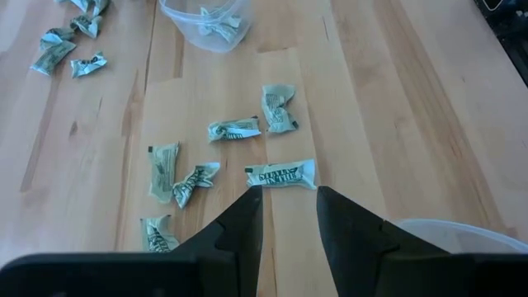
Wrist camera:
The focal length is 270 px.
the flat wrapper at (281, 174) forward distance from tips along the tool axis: 113 mm
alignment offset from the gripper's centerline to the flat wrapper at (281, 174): right: 2 mm, down: 42 mm
